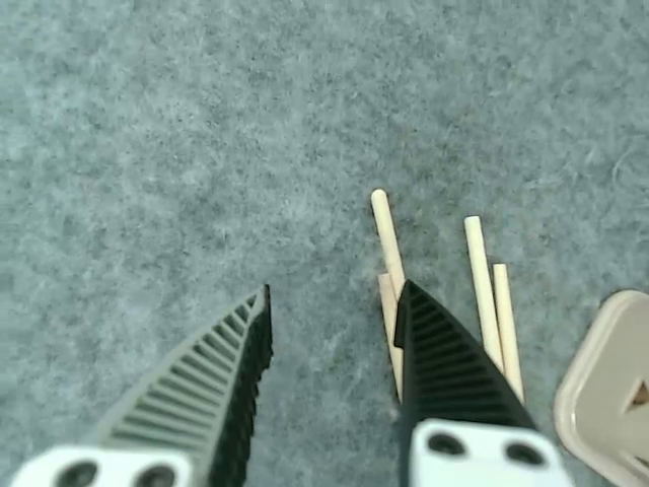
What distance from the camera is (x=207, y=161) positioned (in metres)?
0.172

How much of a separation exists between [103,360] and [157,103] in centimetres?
9.3

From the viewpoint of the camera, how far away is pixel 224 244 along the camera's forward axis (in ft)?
0.564

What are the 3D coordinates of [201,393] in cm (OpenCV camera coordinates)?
(-2.2, 2.9, 9.0)

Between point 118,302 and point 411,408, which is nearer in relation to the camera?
point 411,408

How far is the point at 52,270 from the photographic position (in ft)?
0.521

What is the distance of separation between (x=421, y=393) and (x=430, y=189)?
11.7 cm

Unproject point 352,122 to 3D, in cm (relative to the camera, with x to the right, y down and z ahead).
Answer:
(1.4, -4.8, 18.5)

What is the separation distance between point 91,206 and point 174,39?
0.225 feet

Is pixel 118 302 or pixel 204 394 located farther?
pixel 118 302

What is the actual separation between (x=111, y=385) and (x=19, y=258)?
0.053m

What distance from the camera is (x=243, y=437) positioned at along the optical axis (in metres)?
0.098

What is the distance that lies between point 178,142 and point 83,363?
0.277ft

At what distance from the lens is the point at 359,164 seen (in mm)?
185

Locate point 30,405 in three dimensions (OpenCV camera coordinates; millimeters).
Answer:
(-96, 55, 156)

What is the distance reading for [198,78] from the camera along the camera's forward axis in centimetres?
17.2

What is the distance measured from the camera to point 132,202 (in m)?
0.165

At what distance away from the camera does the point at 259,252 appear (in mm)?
174

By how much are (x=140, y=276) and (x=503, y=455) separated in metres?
0.133

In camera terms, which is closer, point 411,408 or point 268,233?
point 411,408

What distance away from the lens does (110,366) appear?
162 millimetres
